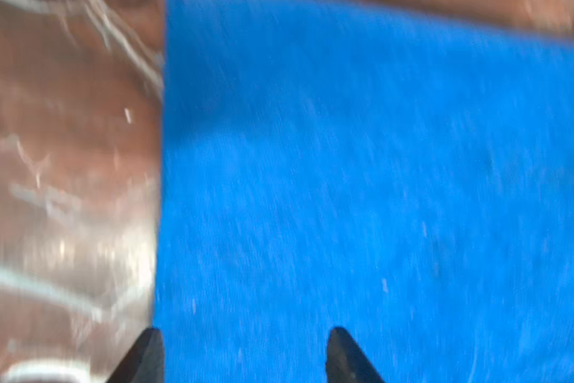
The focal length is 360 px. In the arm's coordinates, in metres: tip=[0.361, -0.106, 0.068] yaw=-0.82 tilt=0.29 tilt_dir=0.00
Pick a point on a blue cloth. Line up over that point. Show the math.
Blue cloth: at (452, 188)
Going straight down, the gripper lands at: (213, 238)
Gap right in the picture ≈ 0.108 m
Gap up in the picture ≈ 0.013 m
Picture right, in the arm's axes = (cos(yaw), sin(yaw)) = (cos(-0.82), sin(-0.82)) = (0.682, -0.731)
Picture up, in the arm's axes = (-sin(yaw), cos(yaw)) = (0.731, 0.682)
Move = gap right × picture right + gap up × picture up = 0.108 × (0.682, -0.731) + 0.013 × (0.731, 0.682) = (0.083, -0.070) m
Goal = tip + move = (0.361, -0.106) + (0.083, -0.070) = (0.444, -0.176) m
Length of the move = √(0.083² + (-0.070)²) = 0.109 m
Lined up already (within 0.02 m)? 0.109 ≥ 0.02, so no
